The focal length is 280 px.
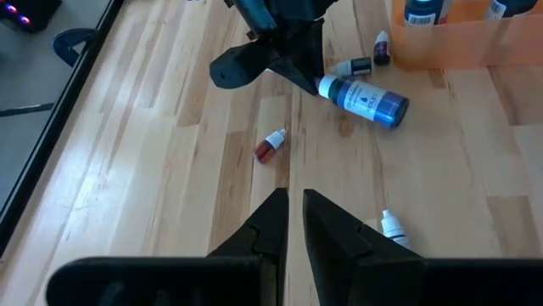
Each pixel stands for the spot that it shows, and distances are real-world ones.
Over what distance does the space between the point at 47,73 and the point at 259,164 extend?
2.735 meters

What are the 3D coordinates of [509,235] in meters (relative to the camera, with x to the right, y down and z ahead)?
(0.194, 0.066, 0.224)

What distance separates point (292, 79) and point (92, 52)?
0.451m

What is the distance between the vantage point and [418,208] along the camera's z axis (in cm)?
25.3

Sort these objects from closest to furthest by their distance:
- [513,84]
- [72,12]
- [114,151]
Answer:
1. [513,84]
2. [114,151]
3. [72,12]

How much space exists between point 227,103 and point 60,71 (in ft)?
8.222

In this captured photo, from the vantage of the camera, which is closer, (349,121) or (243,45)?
(243,45)

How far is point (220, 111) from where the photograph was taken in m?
0.380

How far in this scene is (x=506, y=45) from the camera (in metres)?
0.267

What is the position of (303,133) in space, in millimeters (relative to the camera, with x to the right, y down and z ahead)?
(35, -26, 326)

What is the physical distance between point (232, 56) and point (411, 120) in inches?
7.86

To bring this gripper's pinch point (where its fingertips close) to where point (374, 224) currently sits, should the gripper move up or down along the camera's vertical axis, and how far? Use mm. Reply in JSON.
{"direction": "down", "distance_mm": 46}

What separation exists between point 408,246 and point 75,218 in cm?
40.5

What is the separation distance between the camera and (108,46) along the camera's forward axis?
54.9cm

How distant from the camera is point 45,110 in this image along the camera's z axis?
6.463 feet

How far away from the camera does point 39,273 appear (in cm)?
34.1

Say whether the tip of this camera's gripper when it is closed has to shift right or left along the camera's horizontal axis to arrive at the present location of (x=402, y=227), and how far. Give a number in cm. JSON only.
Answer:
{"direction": "right", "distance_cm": 10.8}

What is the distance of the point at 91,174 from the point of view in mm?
396

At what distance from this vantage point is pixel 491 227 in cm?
23.0

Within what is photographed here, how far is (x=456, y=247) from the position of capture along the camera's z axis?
23.1 centimetres

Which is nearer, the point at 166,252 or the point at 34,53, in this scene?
the point at 166,252

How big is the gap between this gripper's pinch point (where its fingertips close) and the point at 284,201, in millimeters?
17

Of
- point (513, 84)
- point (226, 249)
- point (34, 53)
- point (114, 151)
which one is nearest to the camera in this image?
point (226, 249)

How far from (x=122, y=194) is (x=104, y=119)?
0.158m

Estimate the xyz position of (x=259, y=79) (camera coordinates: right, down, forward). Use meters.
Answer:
(-0.020, -0.107, 0.388)

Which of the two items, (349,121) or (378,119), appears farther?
(349,121)

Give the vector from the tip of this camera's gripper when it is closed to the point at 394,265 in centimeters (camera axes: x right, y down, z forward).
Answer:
(0.9, -0.1, -6.6)
